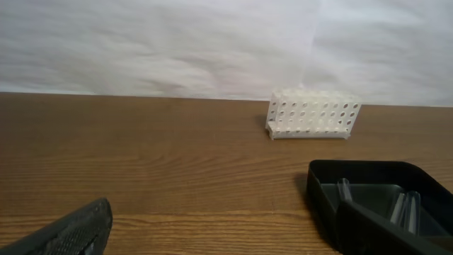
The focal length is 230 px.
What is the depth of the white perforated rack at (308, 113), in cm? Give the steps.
True span ≈ 18.5 cm
Edge pixels: (267, 114), (357, 114)
Apparent span = 357 - 267 = 90 px
Distance from the camera = focal length · true span / apparent span = 230 · 18.5 / 90 = 47.3 cm
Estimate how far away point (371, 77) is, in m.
0.643
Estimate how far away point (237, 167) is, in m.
0.392
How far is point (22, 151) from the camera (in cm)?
38.9
